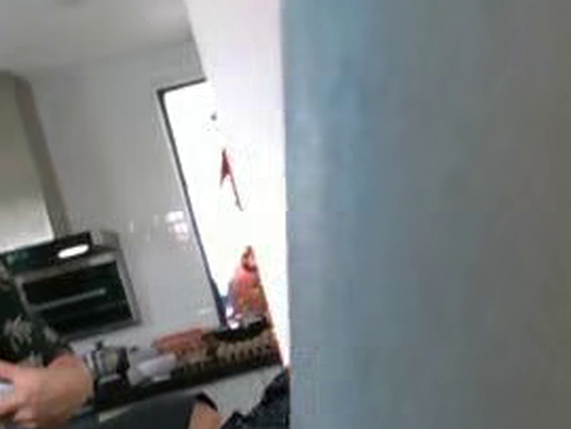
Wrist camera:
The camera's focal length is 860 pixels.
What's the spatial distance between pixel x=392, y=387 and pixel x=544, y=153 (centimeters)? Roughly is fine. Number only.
2
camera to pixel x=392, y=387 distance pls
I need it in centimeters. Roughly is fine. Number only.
5
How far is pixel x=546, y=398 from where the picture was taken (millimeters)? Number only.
53
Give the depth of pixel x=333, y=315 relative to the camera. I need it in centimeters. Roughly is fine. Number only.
6
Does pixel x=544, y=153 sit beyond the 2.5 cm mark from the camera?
Yes
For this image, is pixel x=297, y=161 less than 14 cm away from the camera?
Yes
